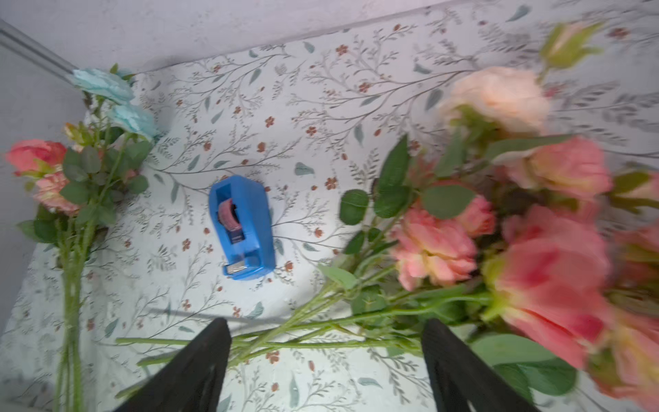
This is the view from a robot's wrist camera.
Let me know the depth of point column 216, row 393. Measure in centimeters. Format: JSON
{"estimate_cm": 8.8}
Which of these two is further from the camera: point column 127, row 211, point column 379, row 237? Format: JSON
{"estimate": "point column 127, row 211"}
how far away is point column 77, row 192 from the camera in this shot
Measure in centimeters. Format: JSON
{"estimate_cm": 34.1}
